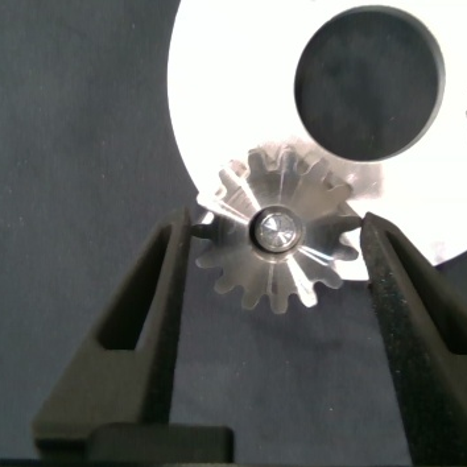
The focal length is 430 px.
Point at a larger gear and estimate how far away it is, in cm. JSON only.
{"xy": [277, 240], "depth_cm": 12.4}
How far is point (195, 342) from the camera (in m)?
0.176
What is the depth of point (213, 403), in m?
0.183
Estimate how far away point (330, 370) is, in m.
0.177
